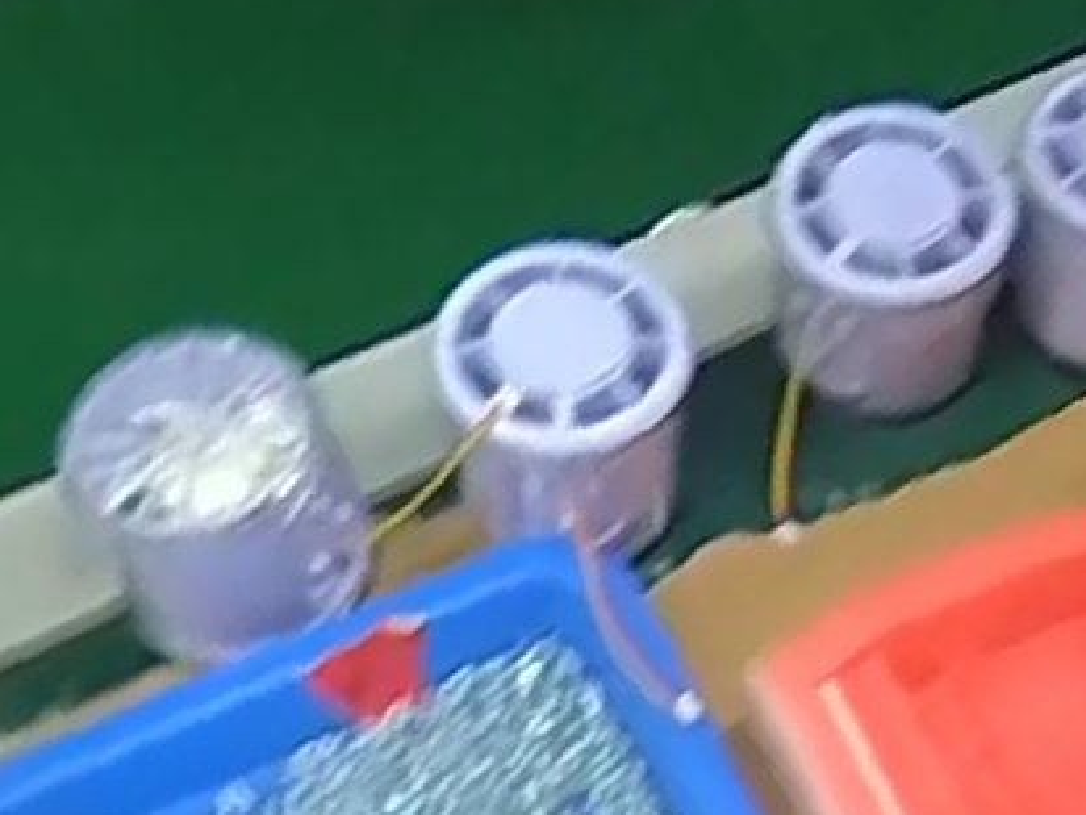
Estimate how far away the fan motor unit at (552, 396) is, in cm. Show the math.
Edges: (602, 243), (602, 551)
Actual size ≈ 7.3 cm
Size in pixels = 551 − 243 = 308 px
Focal length ≈ 1950 px
Depth = focal length × actual size / size in pixels = 1950 × 7.3 / 308 = 46.2 cm
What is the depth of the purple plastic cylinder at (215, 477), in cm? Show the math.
Edges: (140, 344), (281, 637)
Actual size ≈ 7.4 cm
Size in pixels = √((281 − 140)² + (637 − 344)²) = 325 px
Depth = focal length × actual size / size in pixels = 1950 × 7.4 / 325 = 44.4 cm
